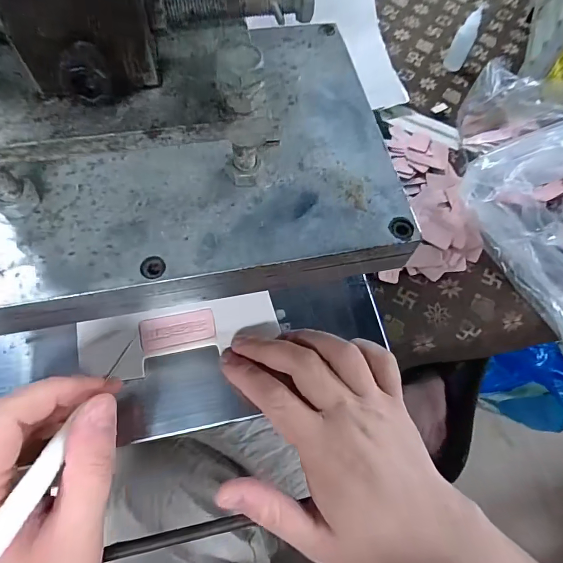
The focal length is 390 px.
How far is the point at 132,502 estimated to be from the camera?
0.348m

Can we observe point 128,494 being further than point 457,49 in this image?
No

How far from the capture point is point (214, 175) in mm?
213

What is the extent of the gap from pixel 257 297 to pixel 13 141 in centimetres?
17.2

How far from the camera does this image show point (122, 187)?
8.27 inches

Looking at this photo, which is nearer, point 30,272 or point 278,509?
point 30,272

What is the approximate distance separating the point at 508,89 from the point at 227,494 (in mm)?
459

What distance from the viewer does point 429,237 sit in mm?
382

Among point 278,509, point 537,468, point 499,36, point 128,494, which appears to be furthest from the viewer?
point 537,468

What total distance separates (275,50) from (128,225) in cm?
15.6

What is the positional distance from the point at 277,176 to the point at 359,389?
135 mm

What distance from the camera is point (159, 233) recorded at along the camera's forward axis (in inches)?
7.85

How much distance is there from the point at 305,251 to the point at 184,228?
63mm

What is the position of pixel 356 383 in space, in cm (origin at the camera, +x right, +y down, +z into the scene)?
(4.6, 6.2, 23.7)

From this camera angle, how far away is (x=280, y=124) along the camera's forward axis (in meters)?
0.232

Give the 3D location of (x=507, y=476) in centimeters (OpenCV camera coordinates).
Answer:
(65.6, 56.6, 113.1)

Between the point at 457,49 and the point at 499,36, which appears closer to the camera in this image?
the point at 457,49

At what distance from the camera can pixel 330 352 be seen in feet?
0.801

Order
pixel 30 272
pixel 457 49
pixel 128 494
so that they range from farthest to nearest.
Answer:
1. pixel 457 49
2. pixel 128 494
3. pixel 30 272

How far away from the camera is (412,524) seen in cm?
21.6

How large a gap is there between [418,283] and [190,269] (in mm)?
262

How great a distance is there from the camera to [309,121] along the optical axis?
0.236 metres

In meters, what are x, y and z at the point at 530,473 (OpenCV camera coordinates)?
(0.698, 0.540, 1.092)
